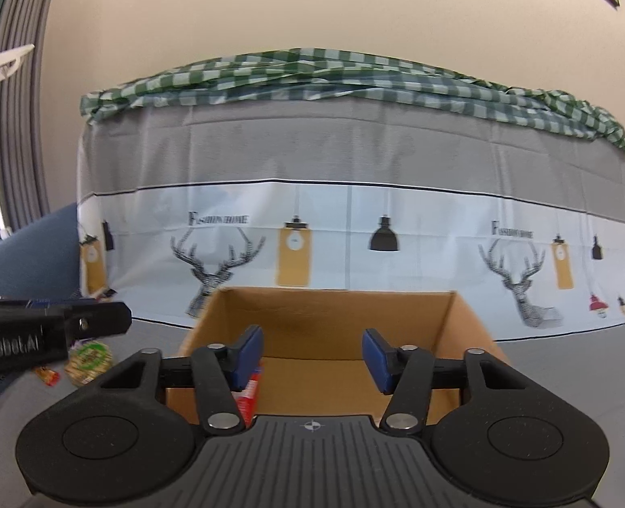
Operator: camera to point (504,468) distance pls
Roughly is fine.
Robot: 4 cm
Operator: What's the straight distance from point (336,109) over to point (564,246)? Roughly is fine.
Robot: 61 cm
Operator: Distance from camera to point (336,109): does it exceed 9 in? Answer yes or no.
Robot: yes
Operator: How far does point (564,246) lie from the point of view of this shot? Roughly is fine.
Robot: 53 cm
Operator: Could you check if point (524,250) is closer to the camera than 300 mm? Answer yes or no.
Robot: no
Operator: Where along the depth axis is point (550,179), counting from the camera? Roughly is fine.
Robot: 54 cm
